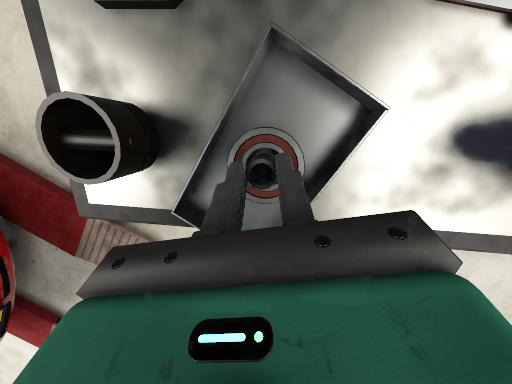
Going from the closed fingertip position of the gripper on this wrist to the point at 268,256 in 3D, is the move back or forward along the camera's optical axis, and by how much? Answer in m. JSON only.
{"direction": "back", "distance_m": 0.094}

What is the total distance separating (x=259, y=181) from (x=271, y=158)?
2.2 centimetres

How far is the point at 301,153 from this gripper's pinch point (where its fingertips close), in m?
0.046

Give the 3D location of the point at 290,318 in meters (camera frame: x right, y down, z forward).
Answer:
(0.008, 0.028, 0.043)

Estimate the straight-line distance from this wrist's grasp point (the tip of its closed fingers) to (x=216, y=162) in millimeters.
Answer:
81

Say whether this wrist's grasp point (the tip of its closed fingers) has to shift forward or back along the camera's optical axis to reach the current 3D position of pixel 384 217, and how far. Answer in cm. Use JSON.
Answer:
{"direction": "back", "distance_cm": 9.1}

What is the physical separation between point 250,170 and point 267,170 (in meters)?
0.026

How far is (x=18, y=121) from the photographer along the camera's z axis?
126.5cm

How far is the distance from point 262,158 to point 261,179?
0.028 m

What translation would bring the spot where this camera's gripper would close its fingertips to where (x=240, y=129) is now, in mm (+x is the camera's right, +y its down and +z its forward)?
(-20, -47, 50)

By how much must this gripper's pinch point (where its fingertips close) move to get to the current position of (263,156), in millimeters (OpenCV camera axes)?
(2, -9, -1)

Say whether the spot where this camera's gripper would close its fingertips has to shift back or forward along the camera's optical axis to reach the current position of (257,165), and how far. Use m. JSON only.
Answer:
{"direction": "forward", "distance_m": 0.019}

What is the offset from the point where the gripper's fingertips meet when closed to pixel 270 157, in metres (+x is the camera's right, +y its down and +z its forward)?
(0.008, -0.010, 0.007)

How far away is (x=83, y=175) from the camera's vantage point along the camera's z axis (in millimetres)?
183

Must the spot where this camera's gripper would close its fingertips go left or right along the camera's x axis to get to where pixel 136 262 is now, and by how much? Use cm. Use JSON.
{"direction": "left", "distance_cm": 4.6}

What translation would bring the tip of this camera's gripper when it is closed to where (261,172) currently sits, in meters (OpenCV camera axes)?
(0.001, 0.001, 0.021)

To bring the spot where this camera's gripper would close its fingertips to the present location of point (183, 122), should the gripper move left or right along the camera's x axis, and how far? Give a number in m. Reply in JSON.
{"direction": "left", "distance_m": 0.083}

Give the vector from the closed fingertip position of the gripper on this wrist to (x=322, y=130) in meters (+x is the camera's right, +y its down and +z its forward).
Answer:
(0.063, -0.043, 0.042)

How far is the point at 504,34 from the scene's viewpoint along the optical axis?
159 mm

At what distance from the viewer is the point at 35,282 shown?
171.6 cm
